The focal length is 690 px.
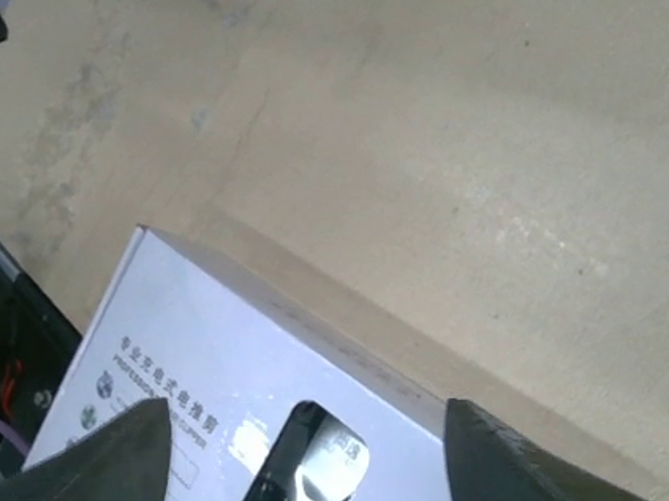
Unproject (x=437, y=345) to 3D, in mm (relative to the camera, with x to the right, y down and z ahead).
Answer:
(49, 46, 328)

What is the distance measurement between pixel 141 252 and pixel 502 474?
0.30 metres

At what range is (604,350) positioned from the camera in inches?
11.13

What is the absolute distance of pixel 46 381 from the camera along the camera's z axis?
492 mm

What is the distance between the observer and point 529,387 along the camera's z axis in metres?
0.30

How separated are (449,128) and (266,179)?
0.395 ft

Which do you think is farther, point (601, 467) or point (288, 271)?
point (288, 271)

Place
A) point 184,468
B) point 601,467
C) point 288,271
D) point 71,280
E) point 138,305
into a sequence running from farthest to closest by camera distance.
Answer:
point 71,280
point 288,271
point 138,305
point 184,468
point 601,467

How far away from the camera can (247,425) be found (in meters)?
0.30

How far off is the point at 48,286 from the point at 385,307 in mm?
313

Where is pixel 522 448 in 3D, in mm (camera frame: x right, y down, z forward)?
(30, 31, 107)

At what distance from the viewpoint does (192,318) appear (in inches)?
13.37

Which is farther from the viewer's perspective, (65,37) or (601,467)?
(65,37)

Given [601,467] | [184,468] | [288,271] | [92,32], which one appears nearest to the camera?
[601,467]

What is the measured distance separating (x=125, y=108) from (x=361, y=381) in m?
0.33

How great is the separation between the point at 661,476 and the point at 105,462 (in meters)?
0.23

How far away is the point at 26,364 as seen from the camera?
51.0 cm

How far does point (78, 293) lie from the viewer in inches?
20.08

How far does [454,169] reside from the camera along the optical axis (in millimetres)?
341

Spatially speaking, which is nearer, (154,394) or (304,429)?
(304,429)

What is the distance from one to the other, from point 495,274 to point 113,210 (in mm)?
303

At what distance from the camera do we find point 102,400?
0.36 metres

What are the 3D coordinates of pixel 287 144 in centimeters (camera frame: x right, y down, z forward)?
(-2.8, -6.2, 41.1)
